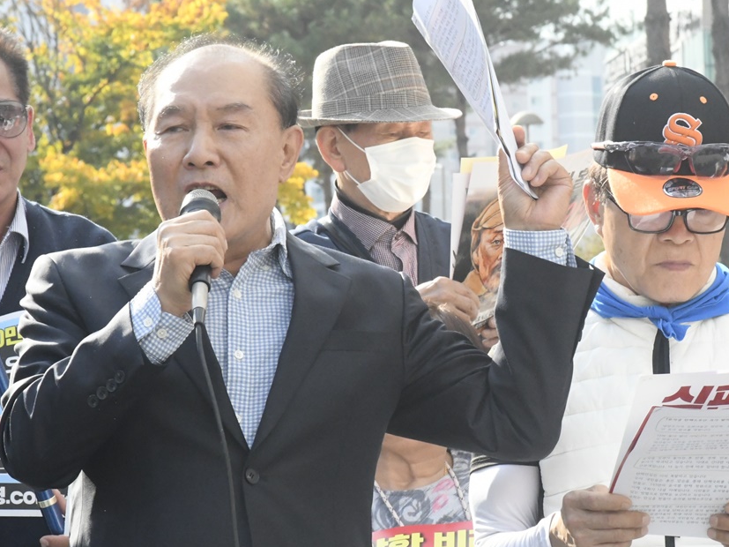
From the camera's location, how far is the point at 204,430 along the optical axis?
266 centimetres

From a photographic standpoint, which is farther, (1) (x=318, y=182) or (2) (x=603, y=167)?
(1) (x=318, y=182)

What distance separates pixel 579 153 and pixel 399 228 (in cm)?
88

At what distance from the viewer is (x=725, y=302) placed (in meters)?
3.00

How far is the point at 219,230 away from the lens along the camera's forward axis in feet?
8.03

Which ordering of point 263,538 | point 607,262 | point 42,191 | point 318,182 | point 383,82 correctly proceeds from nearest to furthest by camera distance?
point 263,538 < point 607,262 < point 383,82 < point 42,191 < point 318,182

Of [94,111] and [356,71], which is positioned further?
[94,111]

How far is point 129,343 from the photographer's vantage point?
2.51 meters

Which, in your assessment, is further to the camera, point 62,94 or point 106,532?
point 62,94

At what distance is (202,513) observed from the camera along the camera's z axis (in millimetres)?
2648

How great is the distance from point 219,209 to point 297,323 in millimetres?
282

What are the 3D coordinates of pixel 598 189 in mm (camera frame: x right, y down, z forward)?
(514, -185, 3134)

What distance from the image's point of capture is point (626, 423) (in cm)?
274

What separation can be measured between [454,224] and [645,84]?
151 centimetres

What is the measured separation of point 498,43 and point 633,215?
32799 millimetres

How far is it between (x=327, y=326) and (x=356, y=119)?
239 cm

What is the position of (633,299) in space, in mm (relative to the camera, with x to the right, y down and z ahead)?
(568, 55, 3014)

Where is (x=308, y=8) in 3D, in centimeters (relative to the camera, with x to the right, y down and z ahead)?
(-125, -588, 3209)

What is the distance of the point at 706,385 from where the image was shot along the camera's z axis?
244cm

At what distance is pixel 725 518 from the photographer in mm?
2621

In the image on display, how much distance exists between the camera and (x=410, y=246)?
5.04 meters

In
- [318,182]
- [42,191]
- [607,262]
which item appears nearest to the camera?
[607,262]

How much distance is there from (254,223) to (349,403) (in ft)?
1.34
